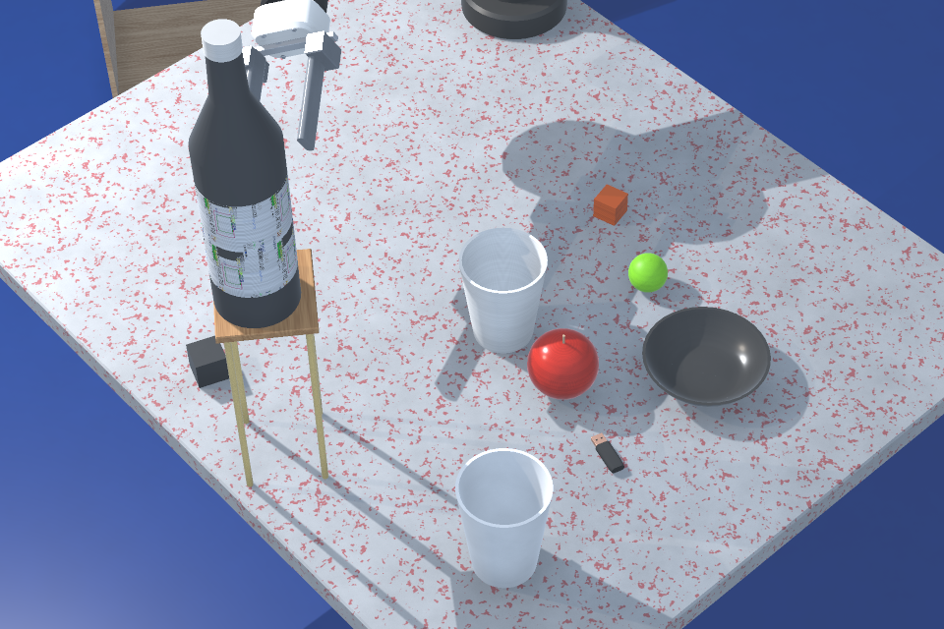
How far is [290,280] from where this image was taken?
1.74 m

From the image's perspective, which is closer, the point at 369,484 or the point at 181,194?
the point at 369,484

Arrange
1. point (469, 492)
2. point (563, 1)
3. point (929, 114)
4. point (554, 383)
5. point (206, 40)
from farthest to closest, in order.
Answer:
point (929, 114) > point (563, 1) > point (554, 383) > point (469, 492) > point (206, 40)

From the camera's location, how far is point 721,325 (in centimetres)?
202.3

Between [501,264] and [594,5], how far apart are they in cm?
139.3

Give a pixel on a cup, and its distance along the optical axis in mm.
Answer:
(502, 271), 2029 mm

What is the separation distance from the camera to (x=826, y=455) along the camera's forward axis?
6.362 ft

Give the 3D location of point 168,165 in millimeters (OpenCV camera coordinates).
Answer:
(-325, -160, 2203)

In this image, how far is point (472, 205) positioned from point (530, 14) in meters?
0.27

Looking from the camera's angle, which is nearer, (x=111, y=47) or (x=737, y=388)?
(x=737, y=388)

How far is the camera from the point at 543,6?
2312 mm

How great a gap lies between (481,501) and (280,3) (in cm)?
51.5

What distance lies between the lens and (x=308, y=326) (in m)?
1.76

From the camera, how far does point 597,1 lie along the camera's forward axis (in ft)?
10.94

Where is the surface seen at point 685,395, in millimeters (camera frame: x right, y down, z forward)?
(206, 78, 1981)

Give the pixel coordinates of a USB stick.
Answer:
(608, 453)

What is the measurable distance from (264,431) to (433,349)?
19.0 cm

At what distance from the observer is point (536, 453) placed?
1.95 m

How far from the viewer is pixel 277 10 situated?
76.99 inches
